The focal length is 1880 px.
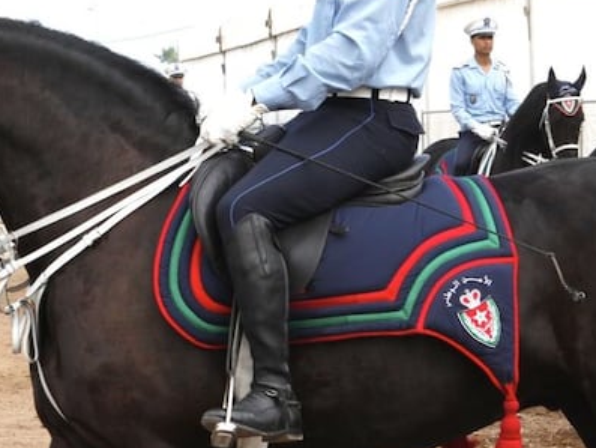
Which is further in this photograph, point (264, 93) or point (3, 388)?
point (3, 388)

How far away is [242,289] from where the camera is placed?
16.8ft

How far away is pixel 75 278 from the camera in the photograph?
5329 millimetres

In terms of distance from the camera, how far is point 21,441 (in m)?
12.4

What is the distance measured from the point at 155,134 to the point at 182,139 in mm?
83

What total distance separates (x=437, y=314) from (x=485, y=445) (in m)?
7.06

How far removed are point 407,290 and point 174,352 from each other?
0.69 m

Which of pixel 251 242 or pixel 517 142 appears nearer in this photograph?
pixel 251 242

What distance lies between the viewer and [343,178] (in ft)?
17.6

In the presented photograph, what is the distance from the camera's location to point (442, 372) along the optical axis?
542cm

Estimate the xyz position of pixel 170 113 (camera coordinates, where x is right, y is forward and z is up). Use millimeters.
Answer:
(-380, 5589, 328)

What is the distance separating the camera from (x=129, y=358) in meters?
5.21

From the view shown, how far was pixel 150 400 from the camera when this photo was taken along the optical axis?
520 centimetres

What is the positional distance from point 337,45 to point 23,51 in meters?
0.93

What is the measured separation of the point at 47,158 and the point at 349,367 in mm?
1075

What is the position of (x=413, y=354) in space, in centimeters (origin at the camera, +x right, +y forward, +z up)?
(33, 540, -37)

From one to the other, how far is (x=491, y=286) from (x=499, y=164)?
1036cm

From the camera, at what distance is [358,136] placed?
17.7 ft

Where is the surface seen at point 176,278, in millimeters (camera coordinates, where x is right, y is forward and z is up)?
(-342, 5269, -154)

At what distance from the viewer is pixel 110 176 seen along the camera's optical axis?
5.45 m

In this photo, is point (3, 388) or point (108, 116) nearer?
point (108, 116)
